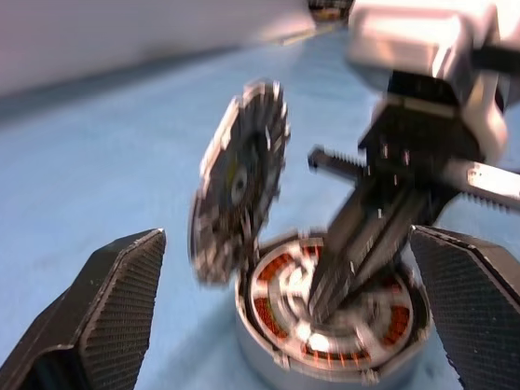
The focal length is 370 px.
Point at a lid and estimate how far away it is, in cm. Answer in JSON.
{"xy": [241, 166], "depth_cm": 15.7}
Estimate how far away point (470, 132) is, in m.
0.161
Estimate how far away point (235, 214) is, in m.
0.170
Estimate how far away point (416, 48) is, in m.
0.120
